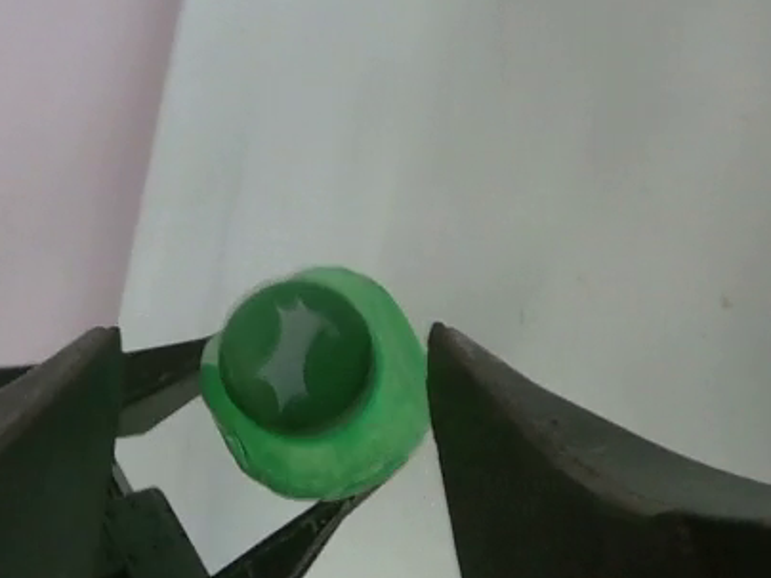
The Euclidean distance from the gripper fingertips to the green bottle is 12 millimetres.
